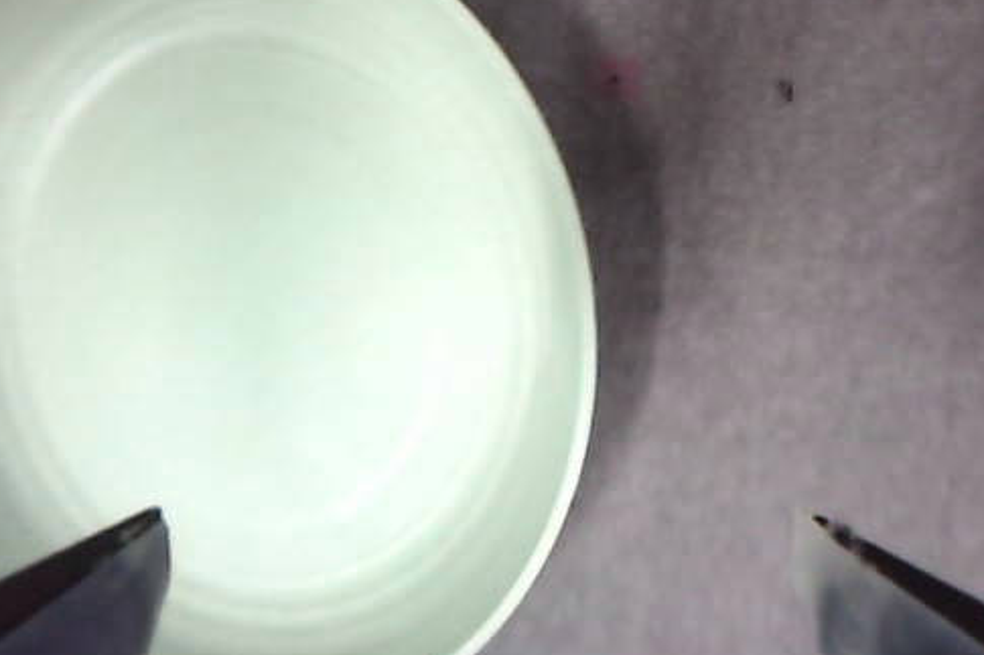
Tell me the gap between the fingertips and the green plate near (232, 301). I need it in m. Just the number. -> 0.137
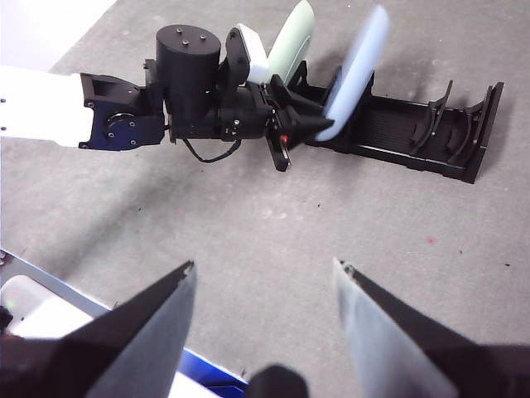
Tell me the gap between the fingertips and the blue plate near (357, 70). I need it in m. Just the number. -> 0.374
